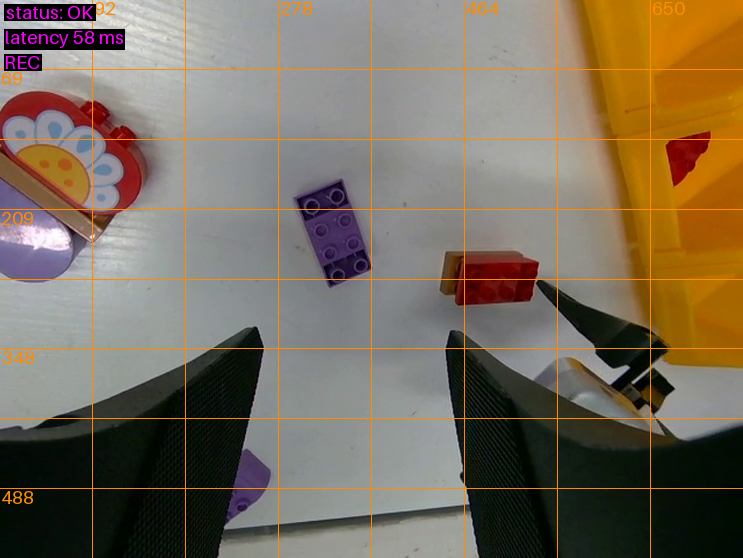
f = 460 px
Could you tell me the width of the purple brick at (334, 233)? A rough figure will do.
3 centimeters

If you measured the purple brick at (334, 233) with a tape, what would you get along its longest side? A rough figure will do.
6 centimeters

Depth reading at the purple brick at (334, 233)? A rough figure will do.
28 centimeters

